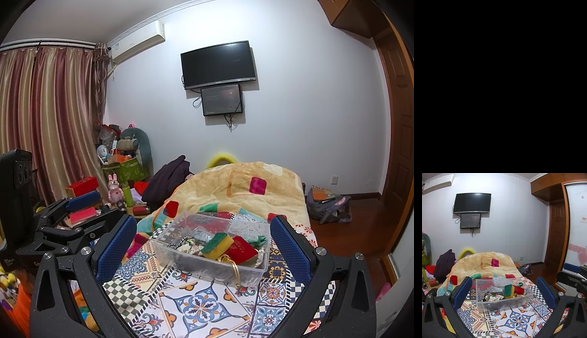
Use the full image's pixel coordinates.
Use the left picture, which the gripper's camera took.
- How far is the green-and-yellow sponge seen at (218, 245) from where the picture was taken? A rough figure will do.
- 31 cm from the camera.
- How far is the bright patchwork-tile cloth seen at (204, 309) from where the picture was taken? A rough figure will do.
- 23 cm from the camera.
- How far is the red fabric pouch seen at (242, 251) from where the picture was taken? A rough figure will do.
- 30 cm from the camera.
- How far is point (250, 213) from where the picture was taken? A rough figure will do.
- 63 cm from the camera.
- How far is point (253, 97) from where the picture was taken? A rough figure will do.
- 139 cm from the camera.
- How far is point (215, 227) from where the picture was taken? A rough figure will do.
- 46 cm from the camera.
